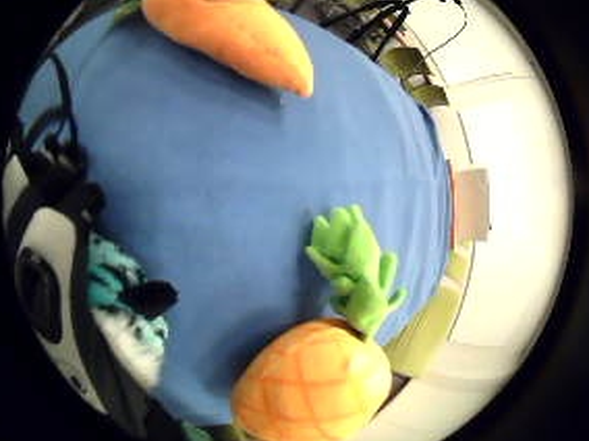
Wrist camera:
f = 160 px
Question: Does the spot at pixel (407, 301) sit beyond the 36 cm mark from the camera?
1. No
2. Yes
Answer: 1.

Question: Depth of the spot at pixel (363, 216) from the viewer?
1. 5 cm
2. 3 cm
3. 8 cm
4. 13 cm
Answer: 4.

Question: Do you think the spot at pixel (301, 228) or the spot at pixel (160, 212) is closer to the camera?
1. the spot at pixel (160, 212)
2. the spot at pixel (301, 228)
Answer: 1.

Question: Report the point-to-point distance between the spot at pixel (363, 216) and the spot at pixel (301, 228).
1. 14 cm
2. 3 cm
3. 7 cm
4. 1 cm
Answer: 3.

